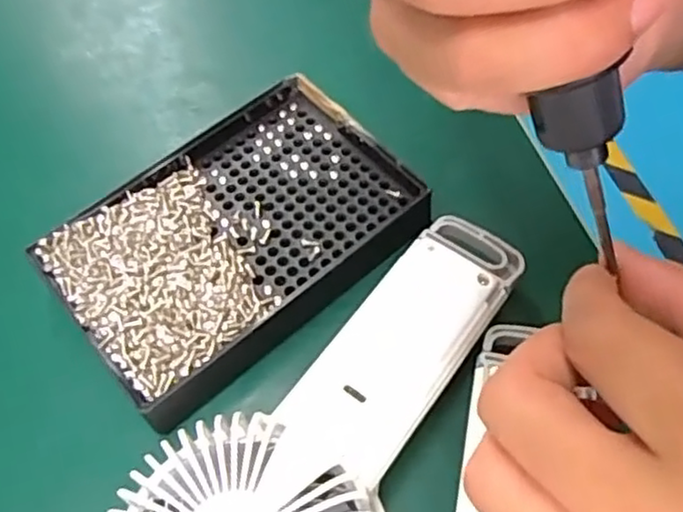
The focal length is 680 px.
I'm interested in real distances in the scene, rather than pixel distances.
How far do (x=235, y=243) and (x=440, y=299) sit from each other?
0.085m

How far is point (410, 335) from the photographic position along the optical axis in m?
0.234

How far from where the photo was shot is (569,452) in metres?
0.153

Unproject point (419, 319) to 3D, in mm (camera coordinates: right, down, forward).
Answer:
(27, 22, 237)

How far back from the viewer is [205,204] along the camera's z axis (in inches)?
11.07

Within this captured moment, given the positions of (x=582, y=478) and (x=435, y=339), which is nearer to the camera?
(x=582, y=478)

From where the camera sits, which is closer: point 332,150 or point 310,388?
point 310,388

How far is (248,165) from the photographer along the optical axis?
0.293 meters

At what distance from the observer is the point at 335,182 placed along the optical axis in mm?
286

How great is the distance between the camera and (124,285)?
25.4cm

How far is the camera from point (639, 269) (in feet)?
0.626

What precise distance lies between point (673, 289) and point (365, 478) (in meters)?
0.105

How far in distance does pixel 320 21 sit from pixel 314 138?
3.21 inches

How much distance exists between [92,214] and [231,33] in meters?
0.130

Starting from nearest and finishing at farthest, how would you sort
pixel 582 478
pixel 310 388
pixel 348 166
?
pixel 582 478 → pixel 310 388 → pixel 348 166

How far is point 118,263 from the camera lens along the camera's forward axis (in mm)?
259

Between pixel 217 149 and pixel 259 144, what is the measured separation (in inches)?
0.73

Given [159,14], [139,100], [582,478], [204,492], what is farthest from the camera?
[159,14]

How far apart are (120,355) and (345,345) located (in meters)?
0.079

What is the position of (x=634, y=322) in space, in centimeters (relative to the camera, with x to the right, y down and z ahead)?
(6.7, 1.5, 15.6)

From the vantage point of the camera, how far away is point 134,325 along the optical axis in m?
0.246

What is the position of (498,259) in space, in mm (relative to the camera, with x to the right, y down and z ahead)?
(59, 1, 258)

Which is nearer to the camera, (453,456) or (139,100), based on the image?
(453,456)
